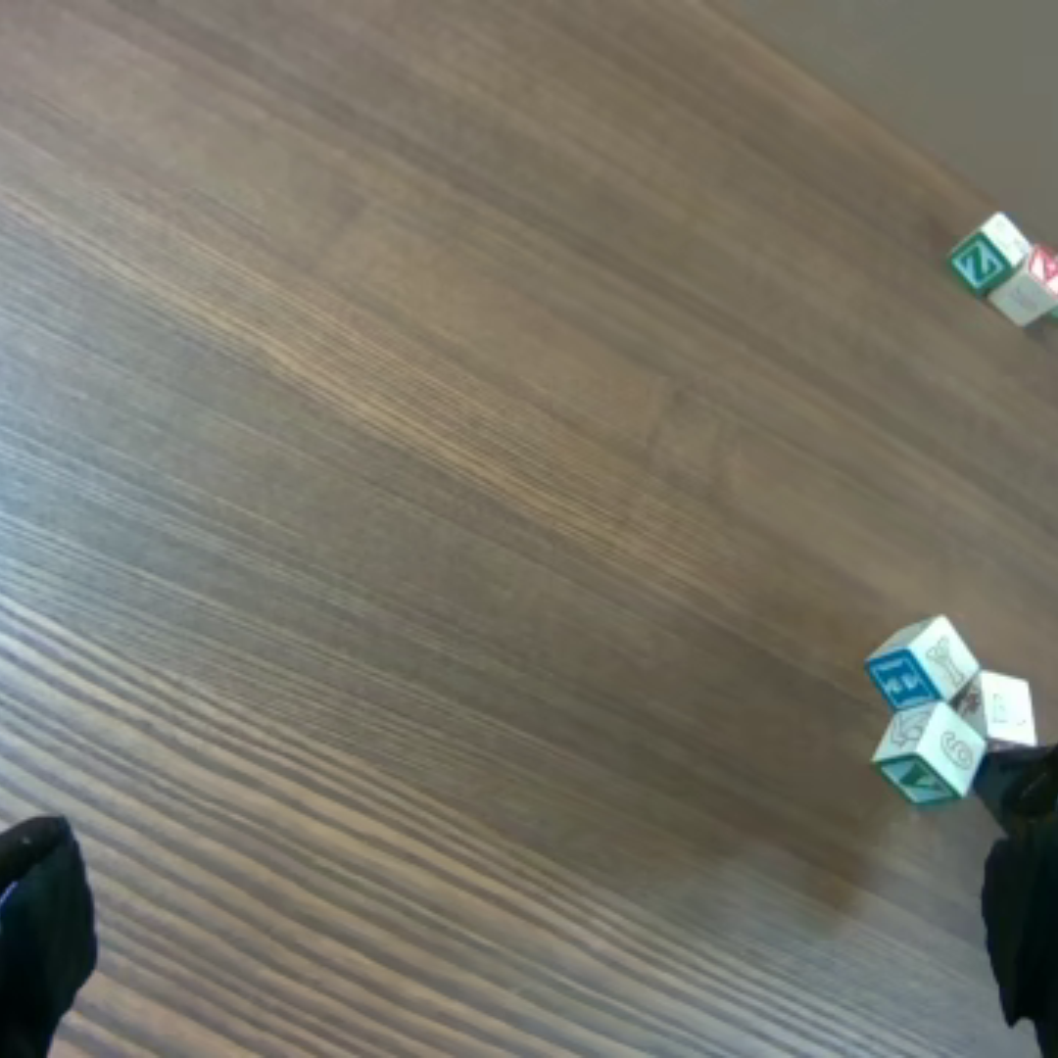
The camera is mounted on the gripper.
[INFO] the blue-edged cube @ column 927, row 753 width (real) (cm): 4
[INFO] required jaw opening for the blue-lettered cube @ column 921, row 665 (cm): 4
